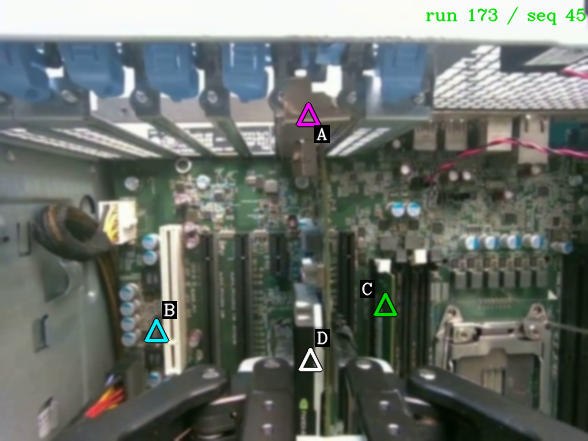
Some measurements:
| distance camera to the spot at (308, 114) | 11 centimeters |
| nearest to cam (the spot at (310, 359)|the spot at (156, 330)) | the spot at (310, 359) |
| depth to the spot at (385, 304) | 20 centimeters |
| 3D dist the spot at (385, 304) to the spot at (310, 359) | 8 centimeters |
